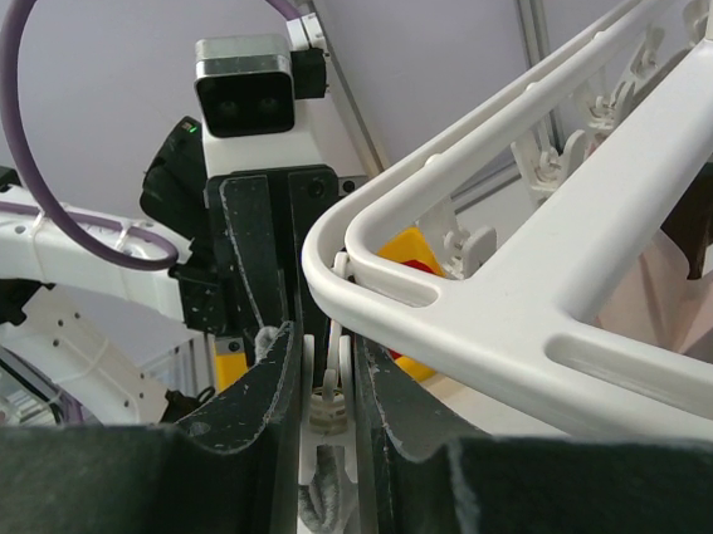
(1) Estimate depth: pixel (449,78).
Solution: roughly 0.818 m
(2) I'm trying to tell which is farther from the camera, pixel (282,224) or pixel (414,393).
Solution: pixel (282,224)
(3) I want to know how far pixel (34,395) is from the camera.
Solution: roughly 0.819 m
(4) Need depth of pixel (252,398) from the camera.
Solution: roughly 0.088 m
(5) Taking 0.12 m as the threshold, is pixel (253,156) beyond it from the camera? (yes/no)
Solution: yes
